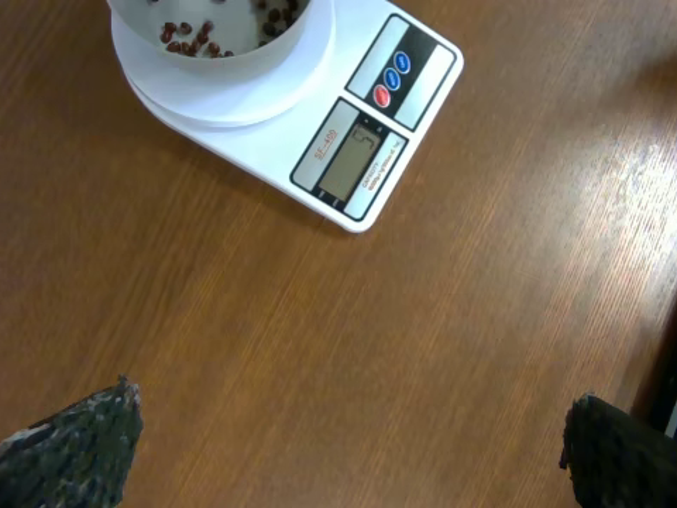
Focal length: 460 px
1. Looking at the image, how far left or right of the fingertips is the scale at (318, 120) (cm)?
Left by 2.8 centimeters
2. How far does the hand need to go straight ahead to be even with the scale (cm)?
Roughly 24.0 centimeters
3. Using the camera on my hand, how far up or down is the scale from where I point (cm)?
Up by 1.9 centimeters
